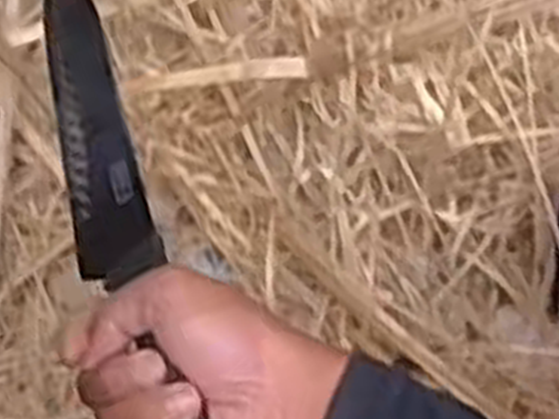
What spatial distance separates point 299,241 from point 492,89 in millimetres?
161

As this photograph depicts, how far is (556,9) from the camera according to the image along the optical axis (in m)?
0.721

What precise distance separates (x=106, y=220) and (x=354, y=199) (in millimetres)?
250

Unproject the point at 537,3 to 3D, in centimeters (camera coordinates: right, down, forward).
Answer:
(15.1, -12.3, 71.9)

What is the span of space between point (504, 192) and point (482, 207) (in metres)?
0.016

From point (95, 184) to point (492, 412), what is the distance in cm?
31.4

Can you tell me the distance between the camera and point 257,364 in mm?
469

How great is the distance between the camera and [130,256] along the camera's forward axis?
53.5cm

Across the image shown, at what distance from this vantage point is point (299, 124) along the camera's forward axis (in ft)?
2.553

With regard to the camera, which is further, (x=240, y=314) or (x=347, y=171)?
(x=347, y=171)

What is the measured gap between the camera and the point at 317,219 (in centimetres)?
77.5

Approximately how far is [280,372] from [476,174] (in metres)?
0.319

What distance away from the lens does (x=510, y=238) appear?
766 millimetres

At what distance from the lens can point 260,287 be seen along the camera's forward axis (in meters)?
0.775

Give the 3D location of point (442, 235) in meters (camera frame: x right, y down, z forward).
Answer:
(0.101, 0.016, 0.761)

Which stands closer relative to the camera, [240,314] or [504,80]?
[240,314]

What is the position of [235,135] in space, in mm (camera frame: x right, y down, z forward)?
(-30, -49, 789)

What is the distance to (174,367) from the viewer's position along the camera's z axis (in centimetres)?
47.8

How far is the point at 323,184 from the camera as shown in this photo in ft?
2.534
